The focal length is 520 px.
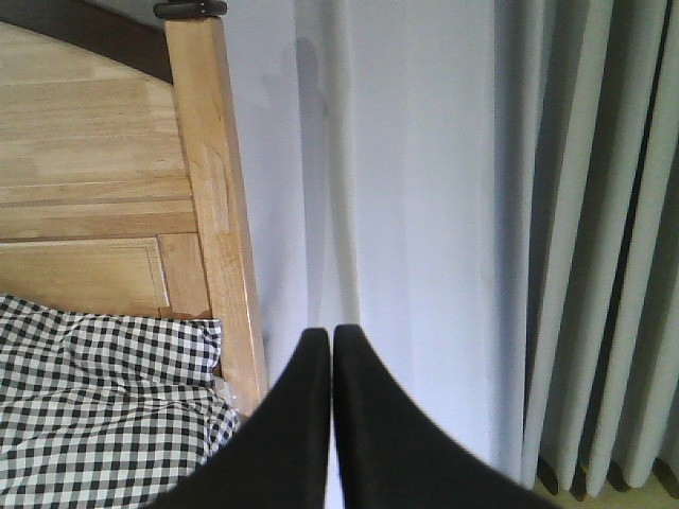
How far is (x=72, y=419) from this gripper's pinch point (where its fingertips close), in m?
0.655

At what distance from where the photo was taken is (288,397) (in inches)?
3.46

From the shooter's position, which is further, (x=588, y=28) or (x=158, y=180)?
(x=588, y=28)

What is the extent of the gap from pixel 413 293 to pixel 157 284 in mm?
404

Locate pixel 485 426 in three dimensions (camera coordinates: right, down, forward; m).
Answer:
(0.324, 0.404, 1.100)

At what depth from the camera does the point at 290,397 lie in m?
0.088

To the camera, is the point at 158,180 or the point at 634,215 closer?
the point at 158,180

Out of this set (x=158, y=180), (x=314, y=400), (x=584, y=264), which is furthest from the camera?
(x=584, y=264)

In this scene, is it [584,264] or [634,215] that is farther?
[584,264]

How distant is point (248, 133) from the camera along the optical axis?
0.829 meters

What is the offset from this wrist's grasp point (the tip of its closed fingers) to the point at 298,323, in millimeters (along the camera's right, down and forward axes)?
(-52, 129, 788)

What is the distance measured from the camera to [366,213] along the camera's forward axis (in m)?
0.807

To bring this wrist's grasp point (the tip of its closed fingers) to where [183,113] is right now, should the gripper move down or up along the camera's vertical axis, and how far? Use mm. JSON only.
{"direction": "up", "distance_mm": 183}

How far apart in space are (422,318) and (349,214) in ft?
0.754

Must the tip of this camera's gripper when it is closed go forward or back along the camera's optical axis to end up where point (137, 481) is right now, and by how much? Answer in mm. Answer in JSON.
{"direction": "forward", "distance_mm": 476}

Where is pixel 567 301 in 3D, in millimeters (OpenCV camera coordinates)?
(454, 134, 1014)

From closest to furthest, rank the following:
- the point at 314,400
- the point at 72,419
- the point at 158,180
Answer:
the point at 314,400, the point at 72,419, the point at 158,180

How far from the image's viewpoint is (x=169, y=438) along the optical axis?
639 mm

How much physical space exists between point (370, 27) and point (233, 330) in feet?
1.607

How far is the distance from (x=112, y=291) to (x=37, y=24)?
1.236 feet

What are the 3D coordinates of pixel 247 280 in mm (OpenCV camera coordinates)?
(-121, 73, 784)

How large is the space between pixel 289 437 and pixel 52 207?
2.576 feet

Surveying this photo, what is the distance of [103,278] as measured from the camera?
2.602 feet

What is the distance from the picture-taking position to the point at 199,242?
0.759m

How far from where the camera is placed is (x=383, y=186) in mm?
813

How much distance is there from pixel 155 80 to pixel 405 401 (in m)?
0.683

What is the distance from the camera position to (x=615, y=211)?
2.922 ft
